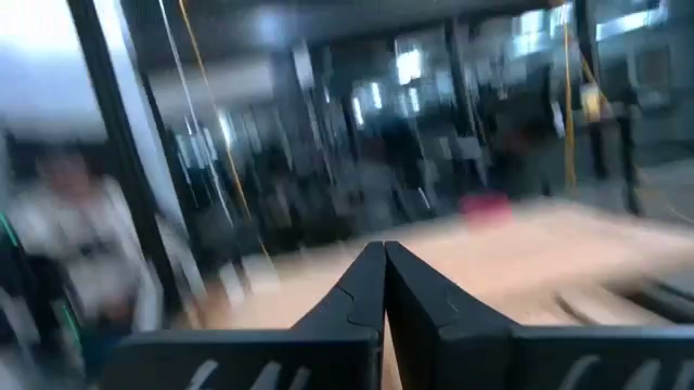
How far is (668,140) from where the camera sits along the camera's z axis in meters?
3.843

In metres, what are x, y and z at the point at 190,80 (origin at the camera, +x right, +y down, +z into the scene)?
(-1.700, -1.200, 3.631)

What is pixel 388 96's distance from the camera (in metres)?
3.803

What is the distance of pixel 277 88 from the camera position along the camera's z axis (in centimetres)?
371.1

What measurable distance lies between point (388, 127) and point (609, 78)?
7.875 feet

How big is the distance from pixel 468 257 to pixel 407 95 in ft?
11.989

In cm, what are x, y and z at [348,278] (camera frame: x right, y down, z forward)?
(-0.1, 1.8, 7.8)

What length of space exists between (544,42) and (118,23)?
4.443m

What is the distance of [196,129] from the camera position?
3.687 meters

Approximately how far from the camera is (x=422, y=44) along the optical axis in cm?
375.1

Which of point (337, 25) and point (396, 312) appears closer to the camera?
point (396, 312)

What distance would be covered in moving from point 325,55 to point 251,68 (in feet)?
2.608

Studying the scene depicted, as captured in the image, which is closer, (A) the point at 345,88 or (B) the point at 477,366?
(B) the point at 477,366

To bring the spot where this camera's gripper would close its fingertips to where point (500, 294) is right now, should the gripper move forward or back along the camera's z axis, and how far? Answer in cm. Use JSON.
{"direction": "forward", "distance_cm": 16.3}

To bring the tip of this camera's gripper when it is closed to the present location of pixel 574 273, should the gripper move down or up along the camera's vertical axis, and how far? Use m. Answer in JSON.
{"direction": "down", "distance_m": 0.042}

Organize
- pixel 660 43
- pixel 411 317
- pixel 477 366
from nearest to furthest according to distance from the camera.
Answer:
pixel 477 366
pixel 411 317
pixel 660 43

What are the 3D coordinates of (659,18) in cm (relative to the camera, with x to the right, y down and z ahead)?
(316.5, -183.9, 361.7)

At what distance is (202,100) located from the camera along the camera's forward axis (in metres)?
3.664

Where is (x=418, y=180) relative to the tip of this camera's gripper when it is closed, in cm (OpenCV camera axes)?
(69.8, -19.4, 379.4)

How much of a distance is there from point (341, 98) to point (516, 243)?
359.7 cm

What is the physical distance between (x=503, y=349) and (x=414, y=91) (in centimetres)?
399.1

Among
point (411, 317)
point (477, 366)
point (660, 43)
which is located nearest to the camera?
point (477, 366)

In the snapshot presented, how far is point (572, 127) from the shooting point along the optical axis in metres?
2.576

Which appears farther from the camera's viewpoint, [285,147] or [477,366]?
[285,147]

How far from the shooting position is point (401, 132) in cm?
384.4

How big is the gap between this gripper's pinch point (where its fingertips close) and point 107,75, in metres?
0.806

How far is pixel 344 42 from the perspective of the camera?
3.708m
